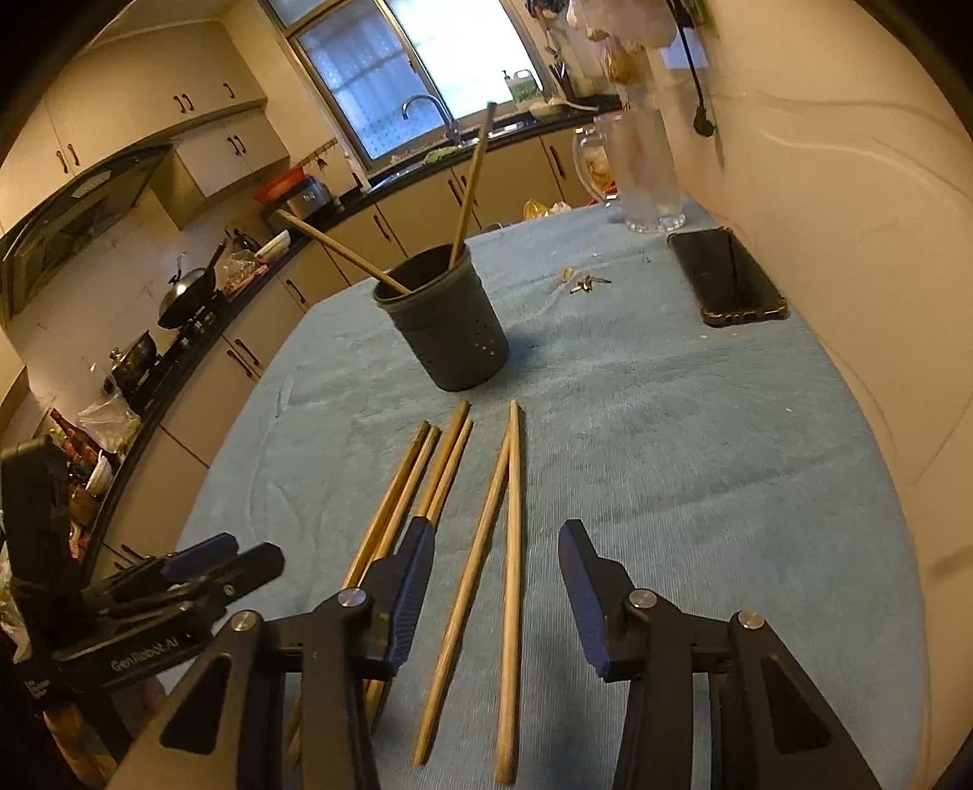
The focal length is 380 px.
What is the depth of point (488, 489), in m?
0.236
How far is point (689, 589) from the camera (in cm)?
15.0
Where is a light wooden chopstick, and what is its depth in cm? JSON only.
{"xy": [481, 538], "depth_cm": 21.0}
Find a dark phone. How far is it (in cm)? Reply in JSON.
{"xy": [734, 291], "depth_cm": 24.9}
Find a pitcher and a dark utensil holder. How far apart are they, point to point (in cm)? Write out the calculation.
Pitcher: at (633, 138), depth ≈ 28.6 cm
Dark utensil holder: at (450, 327), depth ≈ 26.3 cm
Gap in the image plane ≈ 29.6 cm
Depth gap = 28.6 - 26.3 = 2.3 cm
Distance = sqrt(gap in the image plane^2 + depth gap^2) = sqrt(29.6^2 + 2.3^2) = 29.7 cm
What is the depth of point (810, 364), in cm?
18.9
